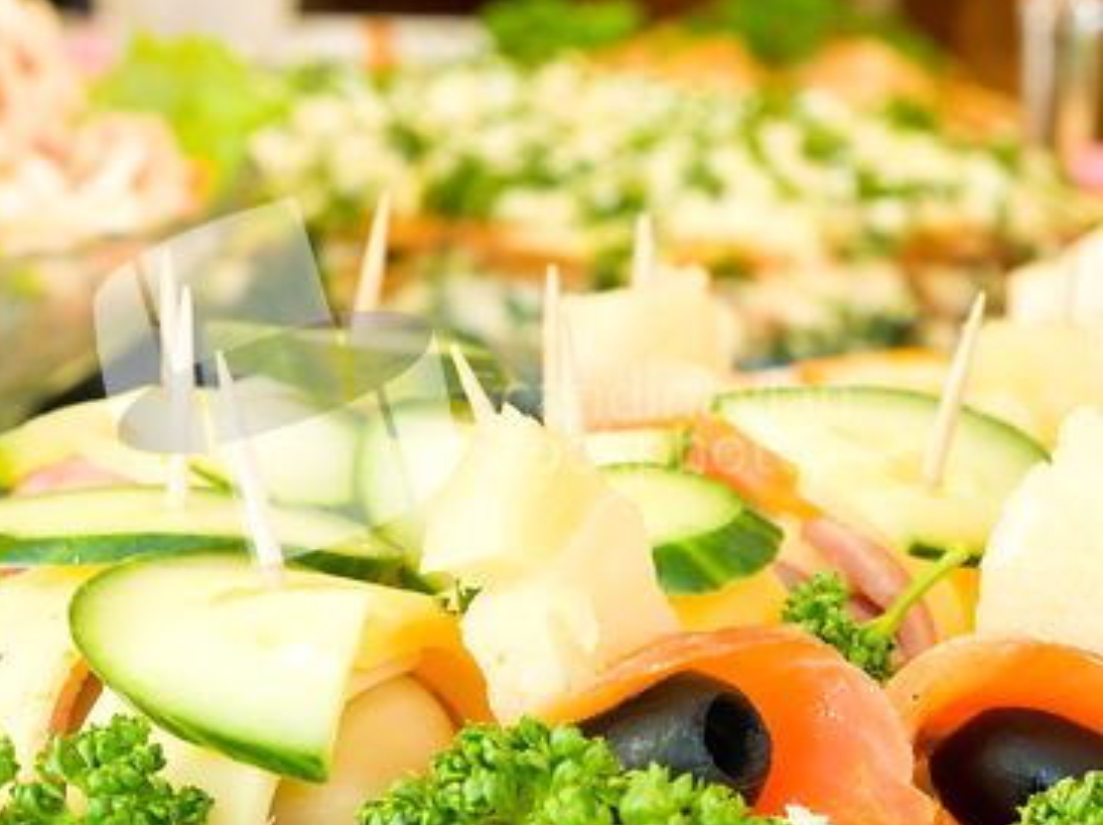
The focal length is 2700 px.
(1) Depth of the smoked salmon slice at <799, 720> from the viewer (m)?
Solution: 0.355 meters
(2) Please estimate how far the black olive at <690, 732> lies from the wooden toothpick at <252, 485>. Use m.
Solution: 0.065 meters
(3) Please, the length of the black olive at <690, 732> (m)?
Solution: 0.023 meters
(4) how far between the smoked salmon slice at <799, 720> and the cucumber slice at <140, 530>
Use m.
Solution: 0.092 meters
